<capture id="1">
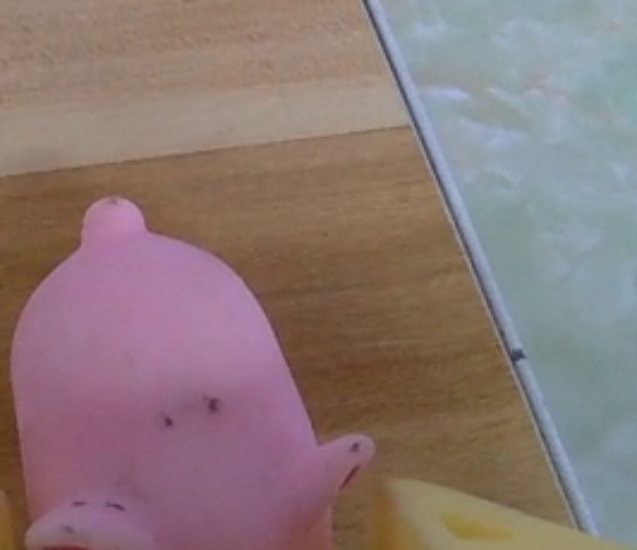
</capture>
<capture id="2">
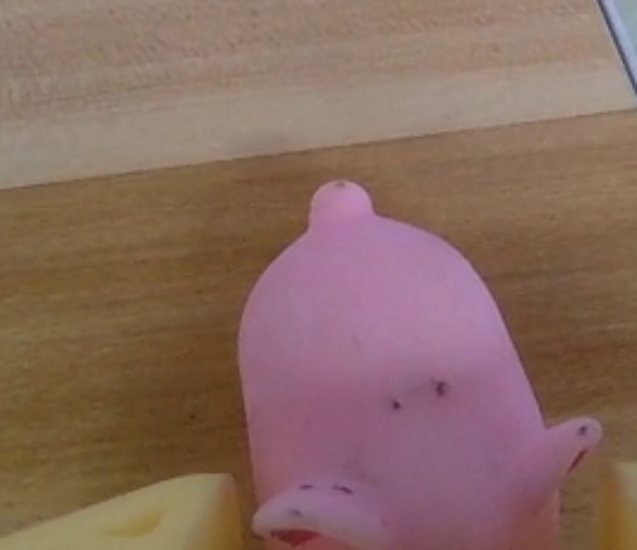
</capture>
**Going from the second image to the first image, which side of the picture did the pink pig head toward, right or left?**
left

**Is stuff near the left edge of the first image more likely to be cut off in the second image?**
no

